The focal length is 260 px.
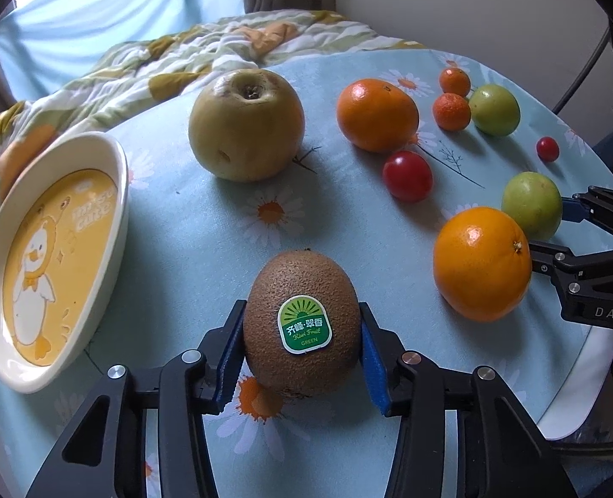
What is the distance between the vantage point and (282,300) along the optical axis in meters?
0.094

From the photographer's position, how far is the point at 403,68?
0.245 meters

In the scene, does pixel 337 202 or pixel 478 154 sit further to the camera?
pixel 478 154

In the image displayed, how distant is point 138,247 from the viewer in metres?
0.140

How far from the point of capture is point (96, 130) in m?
0.417

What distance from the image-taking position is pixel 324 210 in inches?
6.04

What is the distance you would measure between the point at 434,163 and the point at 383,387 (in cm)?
16.7

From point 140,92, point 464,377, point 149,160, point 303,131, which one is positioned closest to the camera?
point 464,377

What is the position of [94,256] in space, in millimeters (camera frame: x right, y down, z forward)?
(-135, 6, 127)

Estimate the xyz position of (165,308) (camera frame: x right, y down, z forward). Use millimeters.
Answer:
(-76, 33, 126)

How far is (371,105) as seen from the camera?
14.0 cm

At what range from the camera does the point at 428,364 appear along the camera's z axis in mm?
72

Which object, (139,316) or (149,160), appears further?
(149,160)

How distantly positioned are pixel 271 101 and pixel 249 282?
0.096 m

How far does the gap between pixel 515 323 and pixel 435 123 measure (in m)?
0.179

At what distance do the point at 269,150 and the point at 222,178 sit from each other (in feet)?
0.153

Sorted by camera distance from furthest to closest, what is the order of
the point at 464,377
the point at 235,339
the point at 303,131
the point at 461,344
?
the point at 303,131, the point at 461,344, the point at 235,339, the point at 464,377

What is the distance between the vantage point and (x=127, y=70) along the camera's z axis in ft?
1.885

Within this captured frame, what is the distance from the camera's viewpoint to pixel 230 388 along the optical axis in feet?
0.248

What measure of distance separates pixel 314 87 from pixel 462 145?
0.476 ft

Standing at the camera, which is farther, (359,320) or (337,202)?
(337,202)

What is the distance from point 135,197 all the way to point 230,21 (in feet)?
3.568

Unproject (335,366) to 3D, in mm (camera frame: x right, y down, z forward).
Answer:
(11, 43, 88)
